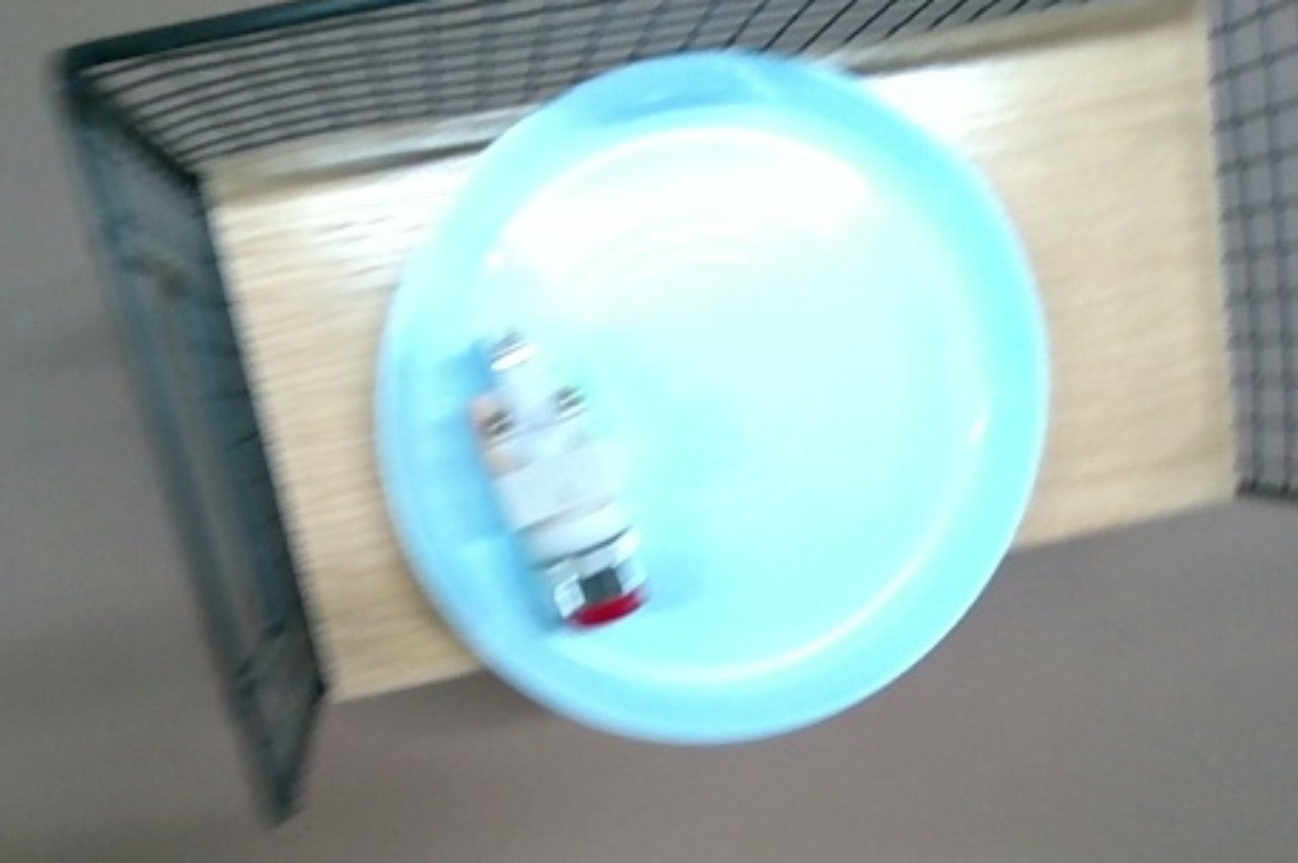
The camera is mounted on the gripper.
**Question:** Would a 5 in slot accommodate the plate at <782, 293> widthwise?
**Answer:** No

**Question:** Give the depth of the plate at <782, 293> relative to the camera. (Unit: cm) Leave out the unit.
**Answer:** 31

